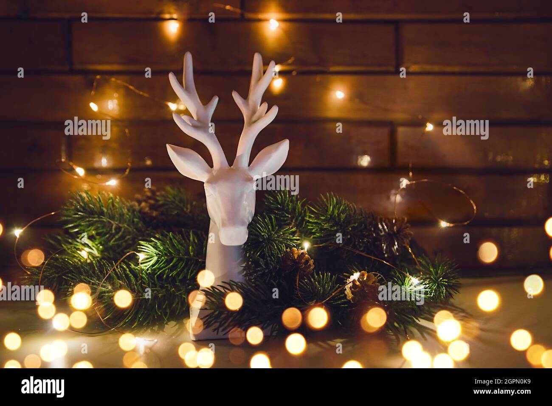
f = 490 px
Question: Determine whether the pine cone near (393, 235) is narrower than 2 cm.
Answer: No.

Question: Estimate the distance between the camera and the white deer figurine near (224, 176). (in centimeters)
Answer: 45.5 cm.

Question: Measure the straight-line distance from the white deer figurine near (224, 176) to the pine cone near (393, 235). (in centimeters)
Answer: 21.1 cm.

